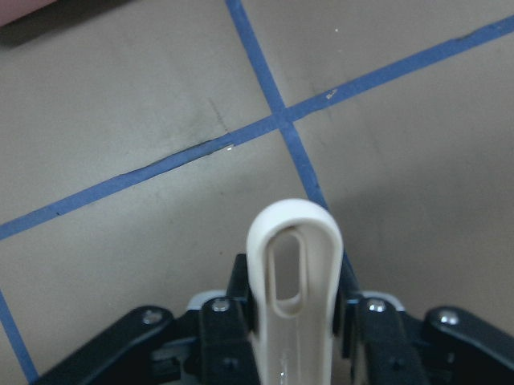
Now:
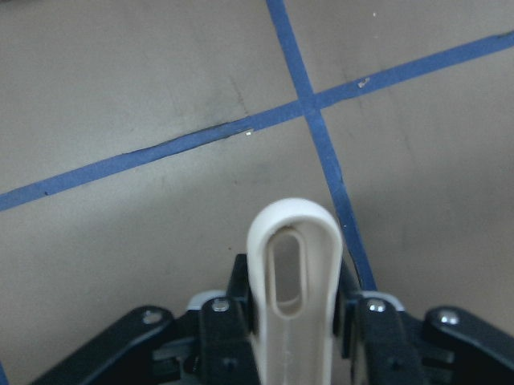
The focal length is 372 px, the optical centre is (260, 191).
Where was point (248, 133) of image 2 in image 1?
[229, 148]
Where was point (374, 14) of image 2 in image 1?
[336, 30]
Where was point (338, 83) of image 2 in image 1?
[307, 97]
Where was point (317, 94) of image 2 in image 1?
[289, 108]
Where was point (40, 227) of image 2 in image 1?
[55, 243]
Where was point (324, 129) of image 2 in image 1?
[297, 140]
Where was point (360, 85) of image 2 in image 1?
[328, 97]
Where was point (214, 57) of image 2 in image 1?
[193, 82]
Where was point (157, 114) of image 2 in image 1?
[147, 137]
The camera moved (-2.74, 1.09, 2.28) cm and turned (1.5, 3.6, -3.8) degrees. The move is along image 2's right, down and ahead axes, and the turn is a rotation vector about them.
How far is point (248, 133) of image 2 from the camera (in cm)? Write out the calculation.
Same point in image 1: (229, 148)
Lens distortion: small
Corrected for the turn = (229, 148) rotated by (-1.5, -3.6, 3.8) degrees = (208, 155)
Disparity in x = 208 - 248 = -40 px
Pixels from centre = 208 - 260 = -52 px
Depth = (focal length * move right - pixels from centre * move ahead) / disparity = (372 * (-2.74) - (-52) * 2.28) / (-40) = (-1019.28 - (-118.56)) / (-40) = -900.72 / (-40) = 22.5 cm
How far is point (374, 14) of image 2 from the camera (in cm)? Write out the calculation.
Same point in image 1: (336, 30)
Lens distortion: small
Corrected for the turn = (336, 30) rotated by (-1.5, -3.6, 3.8) degrees = (321, 48)
Disparity in x = 321 - 374 = -53 px
Pixels from centre = 321 - 260 = 61 px
Depth = (focal length * move right - pixels from centre * move ahead) / disparity = (372 * (-2.74) - 61 * 2.28) / (-53) = (-1019.28 - 139.08) / (-53) = -1158.36 / (-53) = 21.9 cm
